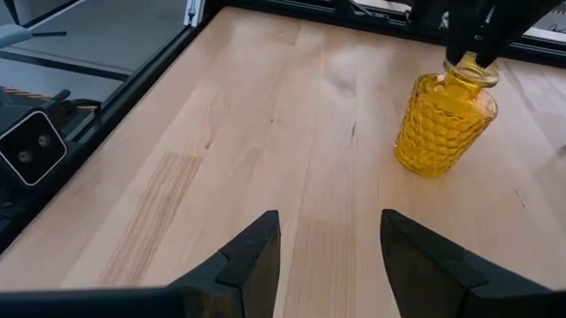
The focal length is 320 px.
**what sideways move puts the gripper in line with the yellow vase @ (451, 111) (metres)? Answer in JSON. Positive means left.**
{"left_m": -0.113}

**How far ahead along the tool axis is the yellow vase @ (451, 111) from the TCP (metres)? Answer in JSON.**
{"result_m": 0.159}

